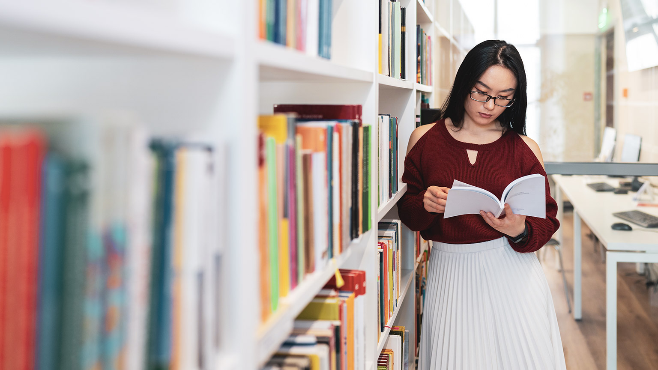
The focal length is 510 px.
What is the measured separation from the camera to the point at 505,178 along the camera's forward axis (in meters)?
1.78

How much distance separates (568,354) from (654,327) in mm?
521

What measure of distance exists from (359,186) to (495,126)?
1015 millimetres

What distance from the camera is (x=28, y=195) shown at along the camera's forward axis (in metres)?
0.39

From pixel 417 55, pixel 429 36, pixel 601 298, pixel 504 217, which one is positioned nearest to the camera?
pixel 504 217

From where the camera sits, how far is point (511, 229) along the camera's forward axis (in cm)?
170

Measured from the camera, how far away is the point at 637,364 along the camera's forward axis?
278 centimetres

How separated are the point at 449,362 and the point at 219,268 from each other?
1484 mm

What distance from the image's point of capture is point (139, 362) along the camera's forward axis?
1.59 ft

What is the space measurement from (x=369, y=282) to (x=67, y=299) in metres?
0.94

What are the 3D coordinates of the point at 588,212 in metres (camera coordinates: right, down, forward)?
(1.46, 0.15, 2.86)

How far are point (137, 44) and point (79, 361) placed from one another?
0.27 metres

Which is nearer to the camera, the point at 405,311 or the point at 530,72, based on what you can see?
the point at 405,311

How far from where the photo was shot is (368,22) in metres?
1.28

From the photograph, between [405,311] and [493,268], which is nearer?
[493,268]

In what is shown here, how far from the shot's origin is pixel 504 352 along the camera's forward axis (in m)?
1.79

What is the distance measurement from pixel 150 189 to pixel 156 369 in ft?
0.61

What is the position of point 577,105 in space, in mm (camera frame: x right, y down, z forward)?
(1400, -448, 2869)

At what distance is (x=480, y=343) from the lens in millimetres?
1808

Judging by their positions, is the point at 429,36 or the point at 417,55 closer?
the point at 417,55

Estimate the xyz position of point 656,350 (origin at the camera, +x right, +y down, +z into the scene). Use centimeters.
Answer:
(184, 93, 285)

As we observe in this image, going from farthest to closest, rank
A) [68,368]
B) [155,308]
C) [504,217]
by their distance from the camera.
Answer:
[504,217], [155,308], [68,368]

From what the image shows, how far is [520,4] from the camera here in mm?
2900
